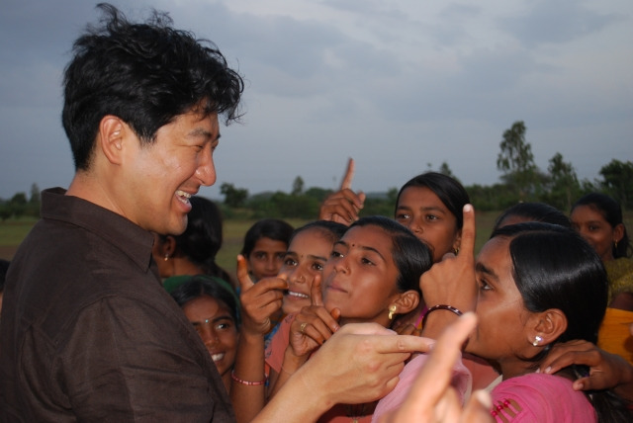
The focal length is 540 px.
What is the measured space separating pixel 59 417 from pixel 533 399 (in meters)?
1.43

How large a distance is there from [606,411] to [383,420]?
5.71 ft

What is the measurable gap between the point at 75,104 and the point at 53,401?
881 millimetres

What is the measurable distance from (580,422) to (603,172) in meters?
8.77

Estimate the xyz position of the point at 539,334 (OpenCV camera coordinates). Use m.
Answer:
(0.89, 0.49, 2.15)

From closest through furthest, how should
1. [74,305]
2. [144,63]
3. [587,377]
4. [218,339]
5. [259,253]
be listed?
[74,305] → [144,63] → [587,377] → [218,339] → [259,253]

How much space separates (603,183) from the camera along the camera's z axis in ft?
27.8

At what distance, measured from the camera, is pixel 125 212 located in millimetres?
1741

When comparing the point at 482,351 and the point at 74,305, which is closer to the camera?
the point at 74,305

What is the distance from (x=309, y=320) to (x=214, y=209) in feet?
9.18

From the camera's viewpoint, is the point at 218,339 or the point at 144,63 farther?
the point at 218,339

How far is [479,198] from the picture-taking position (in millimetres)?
22672

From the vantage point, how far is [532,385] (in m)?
1.81

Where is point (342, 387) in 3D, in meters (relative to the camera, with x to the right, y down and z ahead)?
(0.07, 0.48, 1.48)

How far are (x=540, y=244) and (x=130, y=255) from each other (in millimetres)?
1584

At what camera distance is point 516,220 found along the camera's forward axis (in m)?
3.41

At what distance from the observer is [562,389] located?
6.09 ft

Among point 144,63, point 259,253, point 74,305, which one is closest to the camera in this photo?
point 74,305

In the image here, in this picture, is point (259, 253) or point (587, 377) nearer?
point (587, 377)

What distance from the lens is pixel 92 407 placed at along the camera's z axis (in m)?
1.33

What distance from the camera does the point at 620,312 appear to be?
2967 mm

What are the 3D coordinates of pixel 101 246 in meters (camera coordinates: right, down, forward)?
(-0.62, 0.10, 1.56)

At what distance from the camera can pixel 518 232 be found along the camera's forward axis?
2.28 metres
